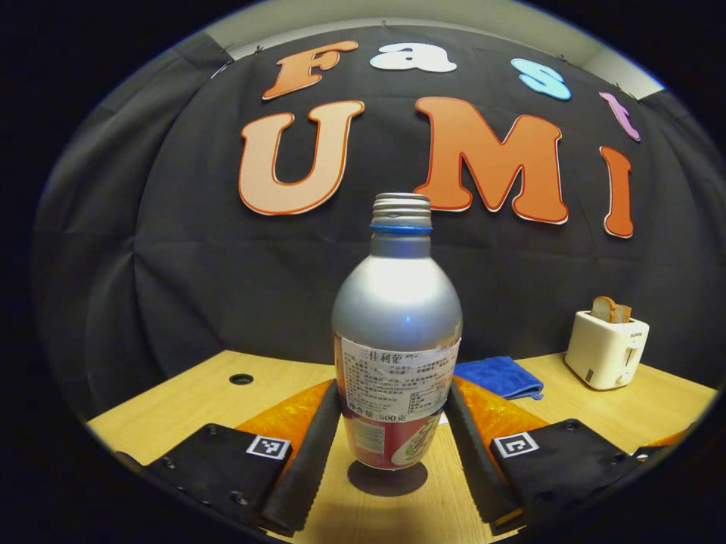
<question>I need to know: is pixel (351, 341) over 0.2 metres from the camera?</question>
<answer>no</answer>
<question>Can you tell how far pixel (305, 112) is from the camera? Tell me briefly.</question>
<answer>Around 0.435 metres.</answer>
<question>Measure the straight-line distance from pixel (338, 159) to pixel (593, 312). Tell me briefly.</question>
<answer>Around 0.706 metres, point to point.</answer>
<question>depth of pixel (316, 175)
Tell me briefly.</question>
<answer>The camera is 0.447 metres from pixel (316, 175).</answer>
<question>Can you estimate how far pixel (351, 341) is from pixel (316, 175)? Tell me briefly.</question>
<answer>roughly 0.444 metres</answer>
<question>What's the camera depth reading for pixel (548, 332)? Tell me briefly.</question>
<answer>About 0.443 metres from the camera.</answer>
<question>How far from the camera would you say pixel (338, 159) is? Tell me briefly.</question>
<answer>0.435 metres or so.</answer>
